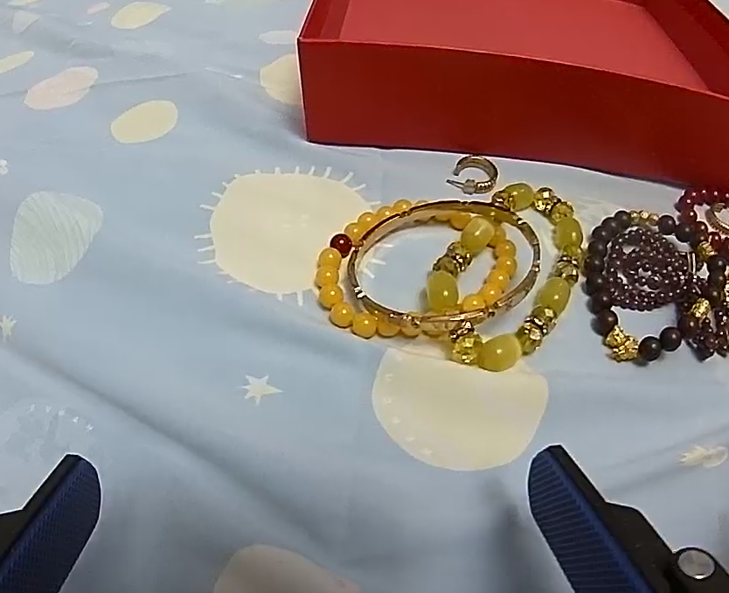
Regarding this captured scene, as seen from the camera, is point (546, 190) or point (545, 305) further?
point (546, 190)

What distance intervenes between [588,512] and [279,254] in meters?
0.131

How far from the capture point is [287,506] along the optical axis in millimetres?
130

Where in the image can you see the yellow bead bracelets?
[449,277]

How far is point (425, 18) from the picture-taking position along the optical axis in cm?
30.0

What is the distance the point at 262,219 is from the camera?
0.193 m

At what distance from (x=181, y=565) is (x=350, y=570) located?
4.3cm

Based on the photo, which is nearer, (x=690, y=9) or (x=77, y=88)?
(x=77, y=88)

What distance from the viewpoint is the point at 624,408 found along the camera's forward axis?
0.487ft

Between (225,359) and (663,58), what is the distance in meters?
0.329

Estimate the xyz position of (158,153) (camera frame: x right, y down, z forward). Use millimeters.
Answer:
(-89, -63, 217)

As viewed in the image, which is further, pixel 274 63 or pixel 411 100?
pixel 274 63

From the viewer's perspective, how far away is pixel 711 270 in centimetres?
16.5

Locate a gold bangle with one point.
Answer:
(401, 273)

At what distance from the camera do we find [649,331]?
167mm

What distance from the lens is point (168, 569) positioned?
11.7 cm

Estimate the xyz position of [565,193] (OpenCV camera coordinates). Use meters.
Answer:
(0.083, -0.041, 0.207)

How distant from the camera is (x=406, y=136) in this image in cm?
21.3

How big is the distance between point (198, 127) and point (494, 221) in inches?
5.41
